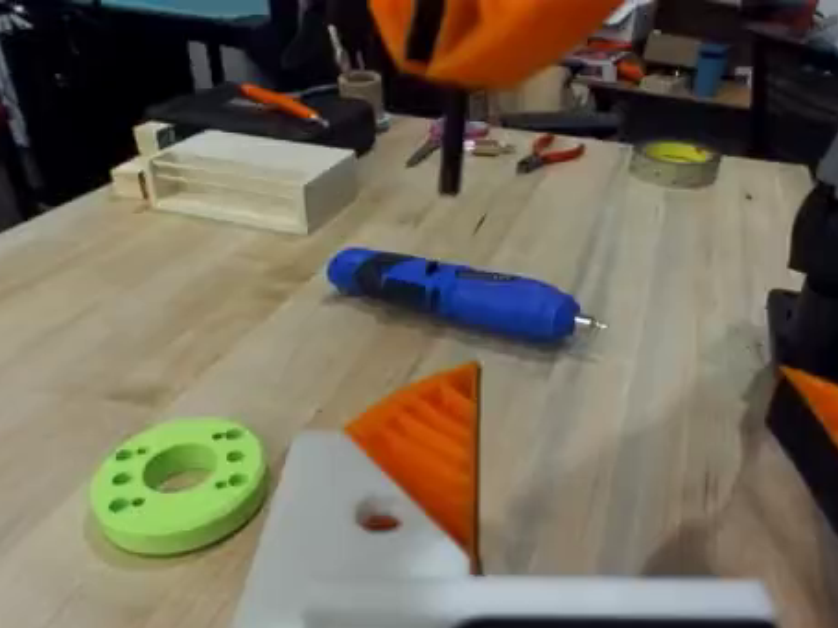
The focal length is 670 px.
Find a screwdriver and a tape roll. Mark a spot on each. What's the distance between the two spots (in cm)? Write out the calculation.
Screwdriver: at (509, 304), depth: about 48.6 cm
Tape roll: at (673, 162), depth: about 79.2 cm
Gap in the image plane: about 28.2 cm
Depth gap = 79.2 - 48.6 = 30.6 cm
Total distance = sqrt(gap in the image plane^2 + depth gap^2) = sqrt(28.2^2 + 30.6^2) = 41.6 cm
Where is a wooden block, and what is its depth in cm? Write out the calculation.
Position in the image: (275, 185)
Edge pixels: (147, 166), (355, 196)
Size in the image = sqrt((355 - 147)^2 + (196 - 166)^2) = 210 px
Actual size: about 21.1 cm
Distance = focal length * actual size / size in the image = 670 * 21.1 / 210 = 67.3 cm
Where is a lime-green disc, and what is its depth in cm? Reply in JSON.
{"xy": [164, 516], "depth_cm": 33.3}
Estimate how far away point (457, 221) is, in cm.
69.0
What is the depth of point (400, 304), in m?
0.54
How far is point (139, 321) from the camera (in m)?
0.52
